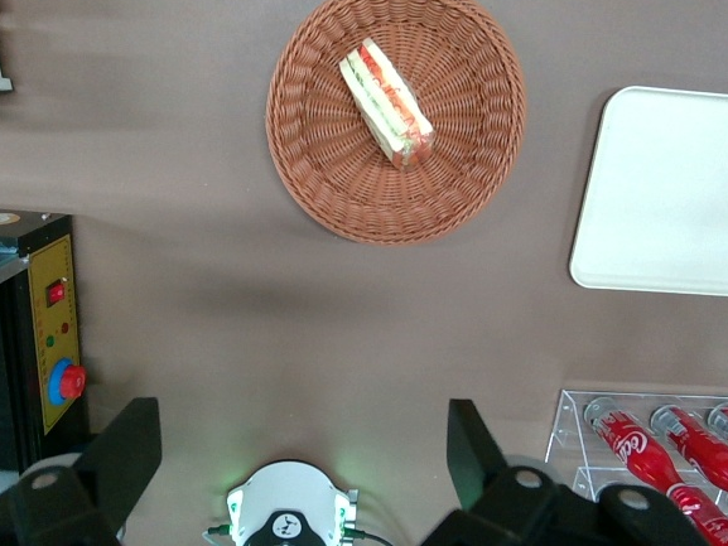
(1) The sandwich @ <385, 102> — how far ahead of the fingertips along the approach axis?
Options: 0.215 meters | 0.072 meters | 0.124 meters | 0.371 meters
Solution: 0.371 meters
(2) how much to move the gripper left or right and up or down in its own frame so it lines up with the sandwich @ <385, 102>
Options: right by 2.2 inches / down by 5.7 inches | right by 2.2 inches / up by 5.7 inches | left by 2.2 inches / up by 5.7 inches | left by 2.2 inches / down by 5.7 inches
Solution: right by 2.2 inches / up by 5.7 inches
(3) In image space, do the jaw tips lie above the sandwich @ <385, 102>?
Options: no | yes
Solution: no
